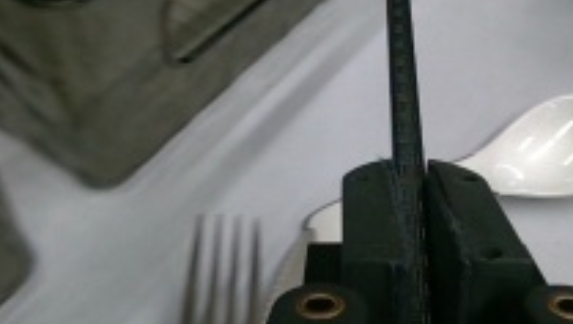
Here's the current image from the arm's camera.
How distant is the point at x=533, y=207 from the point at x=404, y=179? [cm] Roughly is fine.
14 centimeters

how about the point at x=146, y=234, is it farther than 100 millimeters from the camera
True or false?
true

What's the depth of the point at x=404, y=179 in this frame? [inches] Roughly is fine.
4 inches

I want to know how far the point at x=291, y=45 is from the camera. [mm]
259 millimeters

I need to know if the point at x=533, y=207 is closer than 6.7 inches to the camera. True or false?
false

